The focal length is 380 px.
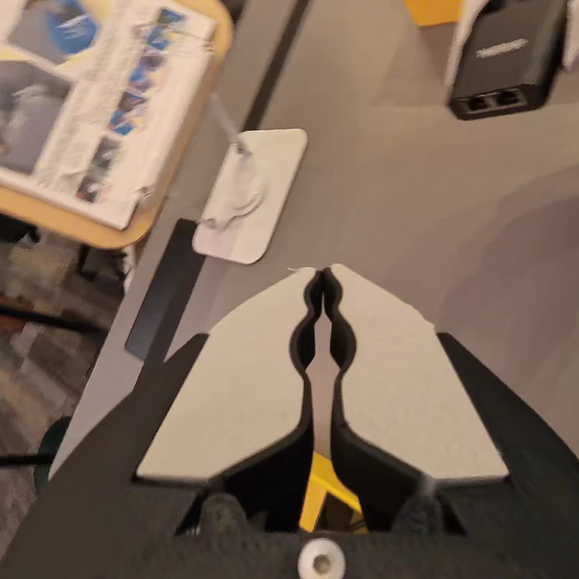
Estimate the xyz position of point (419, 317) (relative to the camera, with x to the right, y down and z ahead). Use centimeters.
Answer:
(3.5, 0.7, 9.7)

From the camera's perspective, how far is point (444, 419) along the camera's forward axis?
0.227ft

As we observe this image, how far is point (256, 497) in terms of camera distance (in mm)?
69

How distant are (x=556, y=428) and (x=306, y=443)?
0.330m

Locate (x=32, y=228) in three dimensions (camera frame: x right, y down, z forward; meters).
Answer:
(-1.045, -0.253, 1.695)

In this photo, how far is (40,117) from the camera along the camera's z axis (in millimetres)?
461

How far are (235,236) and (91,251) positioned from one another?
209.9 centimetres

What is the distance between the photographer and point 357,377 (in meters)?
0.080

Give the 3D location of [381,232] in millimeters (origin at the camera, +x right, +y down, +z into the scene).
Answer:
(116, -71, 460)

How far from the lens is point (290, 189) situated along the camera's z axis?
0.576 meters

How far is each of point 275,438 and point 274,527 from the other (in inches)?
16.30

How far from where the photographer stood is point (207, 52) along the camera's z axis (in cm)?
46.9

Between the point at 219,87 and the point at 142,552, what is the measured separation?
85.4 centimetres

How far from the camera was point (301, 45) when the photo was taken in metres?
0.664

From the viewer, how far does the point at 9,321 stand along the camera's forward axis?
2.557 meters

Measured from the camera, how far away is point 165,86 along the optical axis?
0.476m

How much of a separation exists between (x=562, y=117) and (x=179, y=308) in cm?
57.3
